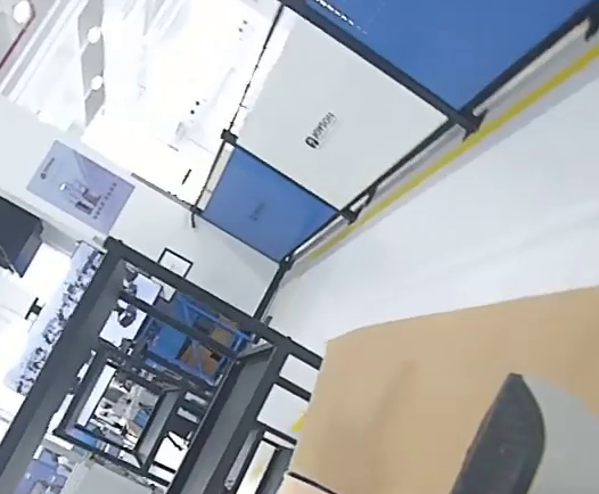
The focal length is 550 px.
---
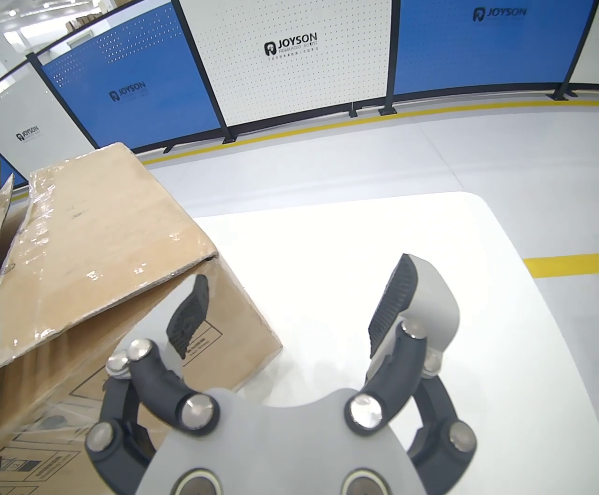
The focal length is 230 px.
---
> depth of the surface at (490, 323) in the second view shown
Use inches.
approximately 9.0 inches
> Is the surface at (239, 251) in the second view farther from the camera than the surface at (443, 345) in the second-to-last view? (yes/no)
yes
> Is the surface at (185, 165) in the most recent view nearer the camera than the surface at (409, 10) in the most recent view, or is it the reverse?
the surface at (409, 10) in the most recent view
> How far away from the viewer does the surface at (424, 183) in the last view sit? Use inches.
approximately 52.7 inches
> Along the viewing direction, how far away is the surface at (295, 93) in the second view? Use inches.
approximately 77.3 inches
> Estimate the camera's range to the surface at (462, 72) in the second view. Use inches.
approximately 69.5 inches
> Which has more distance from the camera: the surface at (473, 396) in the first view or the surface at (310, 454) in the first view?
the surface at (310, 454) in the first view
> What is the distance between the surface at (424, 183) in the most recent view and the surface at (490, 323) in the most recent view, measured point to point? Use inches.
approximately 52.4 inches
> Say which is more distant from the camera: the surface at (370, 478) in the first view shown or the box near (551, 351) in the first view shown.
the surface at (370, 478) in the first view shown
